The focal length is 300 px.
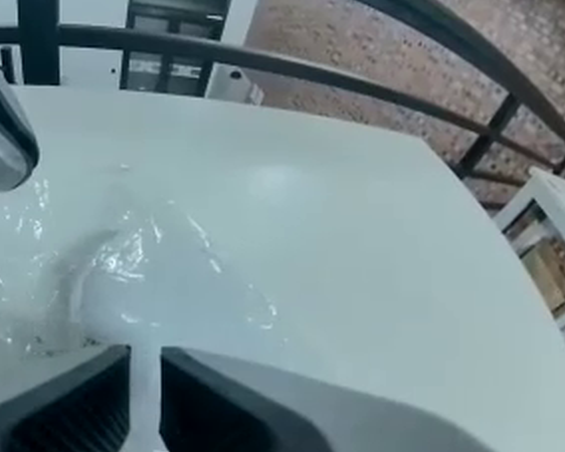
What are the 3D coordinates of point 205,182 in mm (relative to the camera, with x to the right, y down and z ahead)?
(-58, -34, 232)

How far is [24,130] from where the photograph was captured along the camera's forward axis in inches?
3.41

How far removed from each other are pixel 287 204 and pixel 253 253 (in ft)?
0.219

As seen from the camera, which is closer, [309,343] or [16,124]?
[16,124]

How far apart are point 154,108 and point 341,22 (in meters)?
4.145

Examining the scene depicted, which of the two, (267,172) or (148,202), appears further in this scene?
(267,172)

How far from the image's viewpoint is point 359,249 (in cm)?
26.5

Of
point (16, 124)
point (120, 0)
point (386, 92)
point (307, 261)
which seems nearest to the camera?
point (16, 124)

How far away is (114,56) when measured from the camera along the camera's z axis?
4.370 metres

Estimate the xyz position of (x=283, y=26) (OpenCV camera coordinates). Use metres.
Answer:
(0.233, -3.136, 4.453)

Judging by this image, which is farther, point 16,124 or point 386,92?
point 386,92

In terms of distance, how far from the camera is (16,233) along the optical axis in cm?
12.9

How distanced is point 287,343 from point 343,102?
3921 mm

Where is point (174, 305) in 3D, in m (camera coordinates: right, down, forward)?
(-0.058, 0.046, 0.159)

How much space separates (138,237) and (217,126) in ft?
0.538

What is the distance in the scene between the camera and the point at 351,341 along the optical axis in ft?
0.667

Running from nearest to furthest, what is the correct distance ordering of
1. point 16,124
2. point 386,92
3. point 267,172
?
point 16,124, point 267,172, point 386,92

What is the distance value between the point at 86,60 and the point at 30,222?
18.731ft

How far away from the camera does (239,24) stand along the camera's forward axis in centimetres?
511.7

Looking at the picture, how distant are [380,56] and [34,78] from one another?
3.588 meters

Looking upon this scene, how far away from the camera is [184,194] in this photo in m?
0.214

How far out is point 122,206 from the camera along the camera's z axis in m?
0.180

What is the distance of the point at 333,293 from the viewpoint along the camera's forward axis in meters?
0.221
